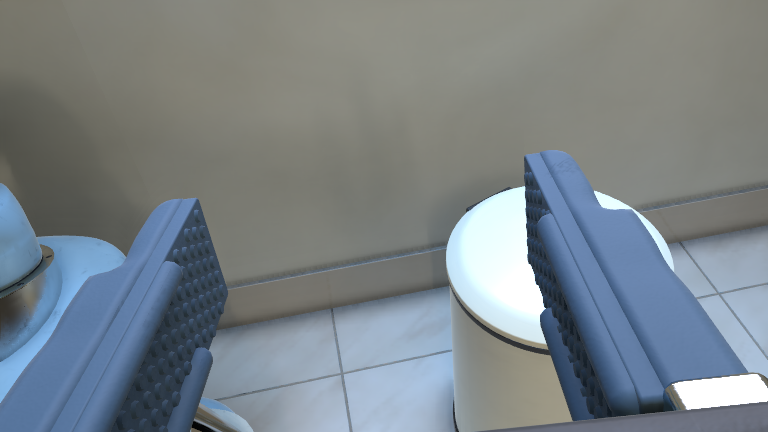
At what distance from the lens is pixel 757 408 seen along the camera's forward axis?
0.207ft

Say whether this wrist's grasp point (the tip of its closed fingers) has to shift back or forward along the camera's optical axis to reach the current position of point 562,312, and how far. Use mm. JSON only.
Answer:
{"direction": "back", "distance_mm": 31}

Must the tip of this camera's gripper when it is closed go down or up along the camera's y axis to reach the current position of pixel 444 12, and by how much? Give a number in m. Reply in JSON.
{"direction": "up", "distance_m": 0.266}

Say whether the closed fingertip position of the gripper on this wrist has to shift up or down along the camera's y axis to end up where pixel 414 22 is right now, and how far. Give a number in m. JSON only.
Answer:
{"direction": "up", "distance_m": 0.254}

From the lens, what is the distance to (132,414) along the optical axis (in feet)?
0.345

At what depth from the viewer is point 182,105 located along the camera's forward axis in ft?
2.831

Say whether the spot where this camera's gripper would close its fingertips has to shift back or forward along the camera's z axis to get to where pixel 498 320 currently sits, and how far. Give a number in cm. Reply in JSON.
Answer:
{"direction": "forward", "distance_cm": 51.5}

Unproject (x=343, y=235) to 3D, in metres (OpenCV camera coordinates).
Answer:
(-0.067, 0.032, 1.068)

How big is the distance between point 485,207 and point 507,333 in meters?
0.174

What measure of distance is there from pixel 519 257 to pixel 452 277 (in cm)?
7.8

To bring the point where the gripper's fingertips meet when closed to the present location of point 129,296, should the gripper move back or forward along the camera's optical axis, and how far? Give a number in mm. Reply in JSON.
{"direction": "back", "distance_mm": 38}

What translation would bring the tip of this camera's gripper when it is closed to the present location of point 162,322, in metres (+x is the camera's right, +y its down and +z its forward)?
(-0.037, 0.017, -0.034)

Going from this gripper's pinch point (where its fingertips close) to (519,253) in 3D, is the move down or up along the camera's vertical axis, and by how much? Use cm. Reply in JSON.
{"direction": "down", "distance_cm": 3.8}

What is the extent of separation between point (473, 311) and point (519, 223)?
0.392 ft

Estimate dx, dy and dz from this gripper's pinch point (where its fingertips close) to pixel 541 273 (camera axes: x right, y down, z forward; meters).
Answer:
(0.038, 0.010, -0.013)

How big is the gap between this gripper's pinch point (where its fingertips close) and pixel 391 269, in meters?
0.979

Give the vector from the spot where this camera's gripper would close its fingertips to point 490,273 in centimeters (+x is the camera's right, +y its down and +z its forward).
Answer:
(11.9, 5.9, 54.2)

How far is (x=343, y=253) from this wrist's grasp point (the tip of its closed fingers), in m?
0.946

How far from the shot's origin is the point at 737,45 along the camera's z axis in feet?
3.103

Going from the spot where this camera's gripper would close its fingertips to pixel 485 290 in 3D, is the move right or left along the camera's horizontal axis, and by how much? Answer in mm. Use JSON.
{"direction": "right", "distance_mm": 112}
